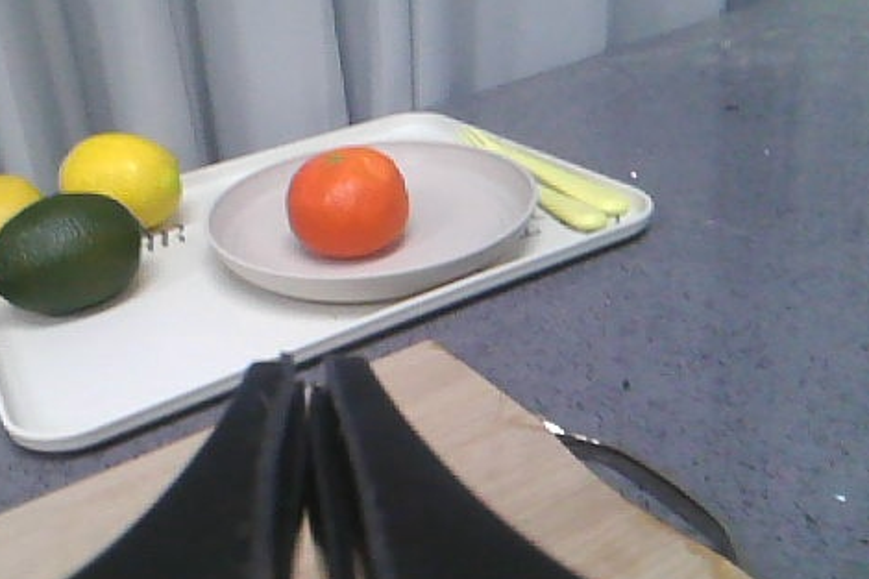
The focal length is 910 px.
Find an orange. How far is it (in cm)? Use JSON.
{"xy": [348, 193], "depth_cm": 49.2}
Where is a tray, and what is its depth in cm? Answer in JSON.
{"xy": [76, 381], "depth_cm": 43.4}
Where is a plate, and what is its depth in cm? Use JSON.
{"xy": [472, 197], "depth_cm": 58.3}
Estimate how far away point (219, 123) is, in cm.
70.7
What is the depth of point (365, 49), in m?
0.712
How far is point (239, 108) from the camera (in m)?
0.691
